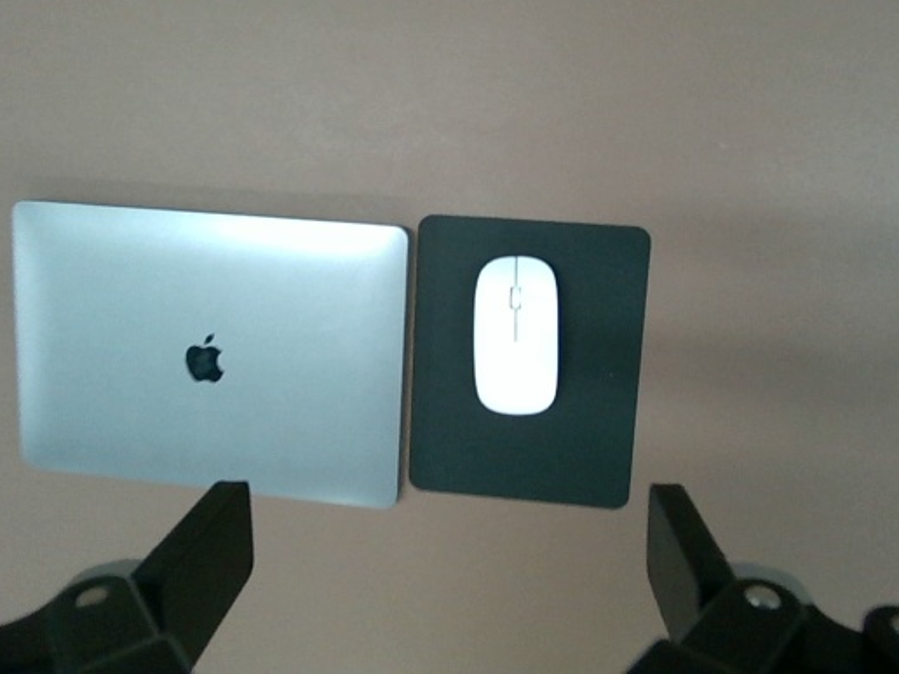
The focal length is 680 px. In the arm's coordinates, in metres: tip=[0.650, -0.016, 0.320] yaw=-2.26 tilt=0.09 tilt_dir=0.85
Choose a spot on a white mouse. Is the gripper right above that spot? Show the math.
White mouse: at (514, 291)
Where the gripper would land: (518, 314)
Gap right in the image ≈ -0.003 m
Gap up in the image ≈ 0.016 m
Image right, in the arm's axes = (cos(yaw), sin(yaw)) = (cos(-2.26), sin(-2.26)) = (-0.636, -0.772)
Image up, in the arm's axes = (-sin(yaw), cos(yaw)) = (0.772, -0.636)
Move = gap right × image right + gap up × image up = -0.003 × (-0.636, -0.772) + 0.016 × (0.772, -0.636) = (0.014, -0.008) m
Target = tip + move = (0.650, -0.016) + (0.014, -0.008) = (0.664, -0.024) m
Length of the move = √(0.014² + (-0.008)²) = 0.016 m
Lined up (within 0.02 m)? 0.016 < 0.02, so yes
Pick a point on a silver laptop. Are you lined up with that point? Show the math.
Silver laptop: at (201, 347)
Where the gripper would land: (518, 314)
Gap right in the image ≈ -0.237 m
Gap up in the image ≈ -0.024 m
Image right, in the arm's axes = (cos(yaw), sin(yaw)) = (cos(-2.26), sin(-2.26)) = (-0.636, -0.772)
Image up, in the arm's axes = (-sin(yaw), cos(yaw)) = (0.772, -0.636)
Move = gap right × image right + gap up × image up = -0.237 × (-0.636, -0.772) + (-0.024) × (0.772, -0.636) = (0.132, 0.198) m
Target = tip + move = (0.650, -0.016) + (0.132, 0.198) = (0.782, 0.182) m
Length of the move = √(0.132² + 0.198²) = 0.238 m
Lined up (within 0.02 m)? 0.238 ≥ 0.02, so no
